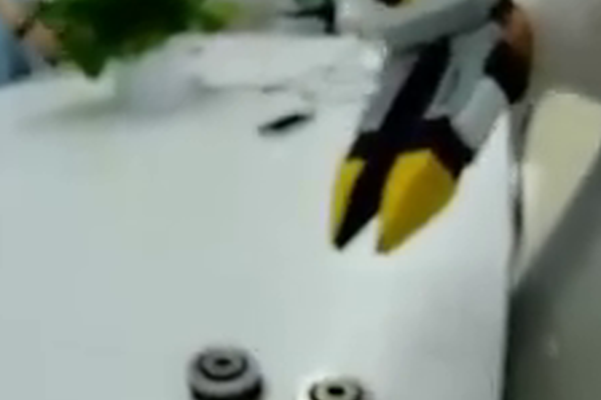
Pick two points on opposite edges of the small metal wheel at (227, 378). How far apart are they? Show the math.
True size: about 4.0 cm
Edges: (189, 378), (261, 378)
Apparent size = 261 - 189 = 72 px
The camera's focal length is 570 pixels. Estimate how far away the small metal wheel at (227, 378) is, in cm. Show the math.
Distance from the camera = focal length * true size / apparent size = 570 * 4.0 / 72 = 31.7 cm
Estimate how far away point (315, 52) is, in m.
1.644
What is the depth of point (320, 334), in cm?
36.7
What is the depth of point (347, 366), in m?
0.336
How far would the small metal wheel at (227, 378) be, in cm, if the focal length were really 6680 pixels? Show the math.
Distance from the camera = focal length * true size / apparent size = 6680 * 4.0 / 72 = 371.1 cm
